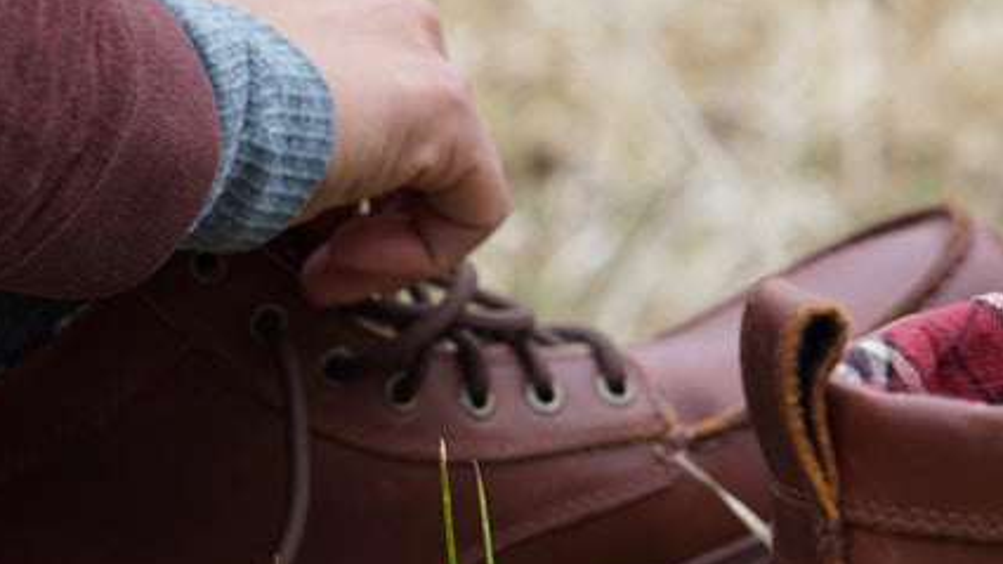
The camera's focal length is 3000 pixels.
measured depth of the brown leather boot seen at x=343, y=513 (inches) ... 30.1
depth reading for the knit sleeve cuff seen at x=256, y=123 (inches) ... 25.3
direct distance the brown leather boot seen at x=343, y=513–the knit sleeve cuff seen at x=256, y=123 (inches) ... 6.0
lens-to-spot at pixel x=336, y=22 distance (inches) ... 27.3
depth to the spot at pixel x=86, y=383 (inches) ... 29.1
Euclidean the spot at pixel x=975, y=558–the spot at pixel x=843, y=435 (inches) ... 1.3
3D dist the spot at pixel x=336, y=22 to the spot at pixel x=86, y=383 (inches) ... 4.5
